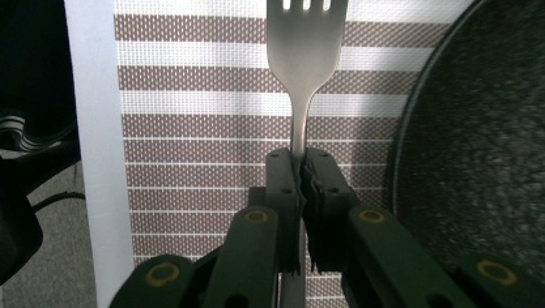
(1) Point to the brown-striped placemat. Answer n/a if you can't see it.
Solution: column 211, row 122
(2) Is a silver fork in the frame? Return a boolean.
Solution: true
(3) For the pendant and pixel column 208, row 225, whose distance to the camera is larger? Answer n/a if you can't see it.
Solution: n/a
